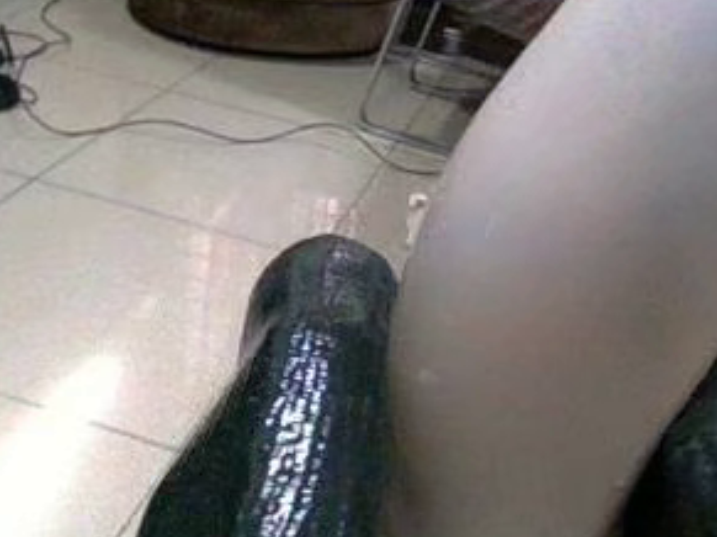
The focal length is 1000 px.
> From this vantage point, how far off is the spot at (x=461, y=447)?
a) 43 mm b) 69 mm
b)
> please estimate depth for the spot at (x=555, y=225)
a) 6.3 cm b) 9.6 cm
a)
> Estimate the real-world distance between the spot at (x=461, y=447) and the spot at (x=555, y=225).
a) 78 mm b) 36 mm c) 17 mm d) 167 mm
c)
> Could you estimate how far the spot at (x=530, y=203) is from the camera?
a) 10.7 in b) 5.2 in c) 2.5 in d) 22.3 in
c)
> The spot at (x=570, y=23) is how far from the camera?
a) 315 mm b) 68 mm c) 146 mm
b)
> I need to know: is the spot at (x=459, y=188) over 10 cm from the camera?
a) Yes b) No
b)
